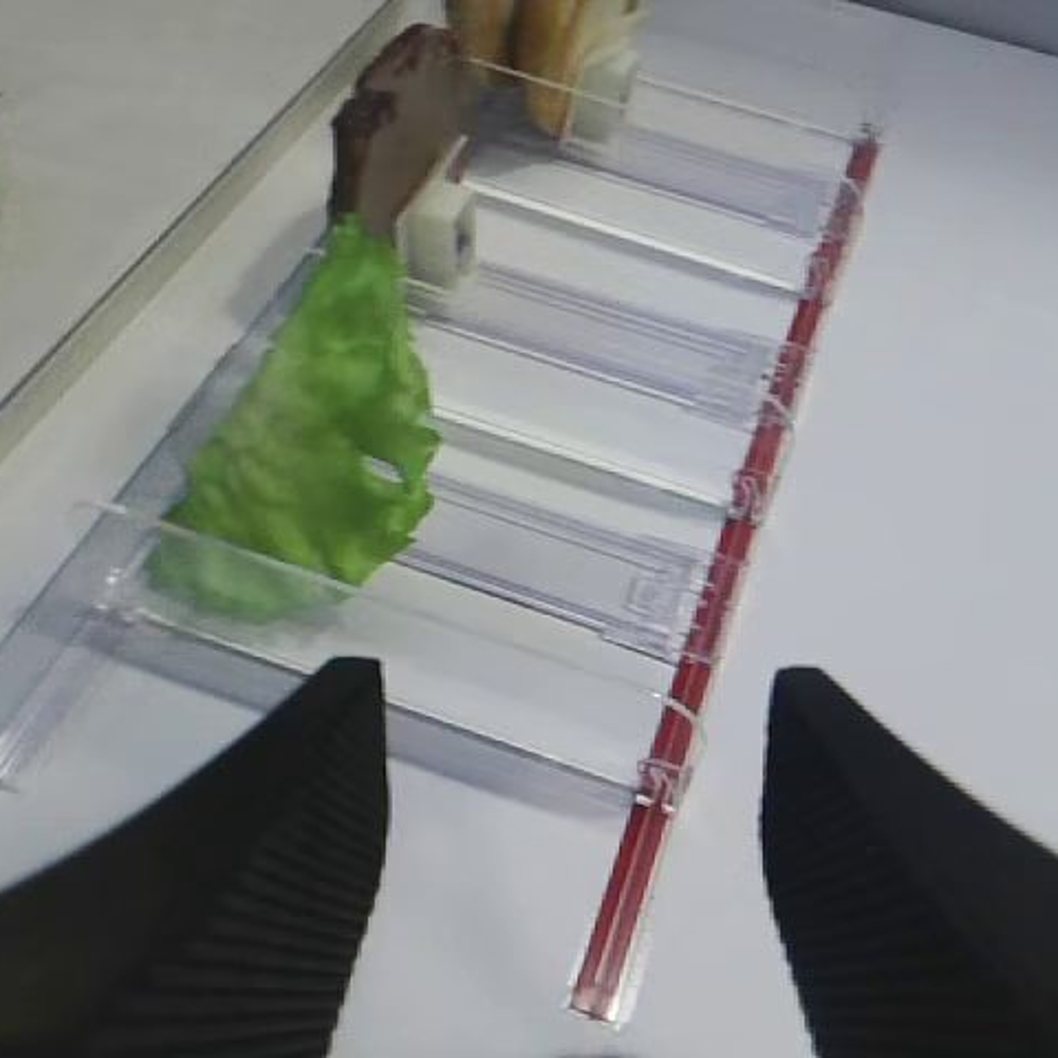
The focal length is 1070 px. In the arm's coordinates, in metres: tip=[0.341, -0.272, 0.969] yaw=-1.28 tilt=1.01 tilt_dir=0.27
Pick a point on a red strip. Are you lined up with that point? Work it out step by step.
Red strip: pixel (728, 598)
Going straight down, the gripper lands at: (548, 1022)
Error right in the image: about 0.054 m
Error up in the image: about 0.124 m
Image right, in the arm's axes = (cos(yaw), sin(yaw)) = (cos(-1.28), sin(-1.28)) = (0.287, -0.958)
Image up, in the arm's axes = (-sin(yaw), cos(yaw)) = (0.958, 0.287)
Move = error right * image right + error up * image up = 0.054 * (0.287, -0.958) + 0.124 * (0.958, 0.287) = (0.134, -0.016) m
New position = tip + move = (0.341, -0.272) + (0.134, -0.016) = (0.475, -0.288) m
Length of the move = sqrt(0.134^2 + (-0.016)^2) = 0.135 m
Lined up (within 0.02 m)? 0.135 >= 0.02, so no
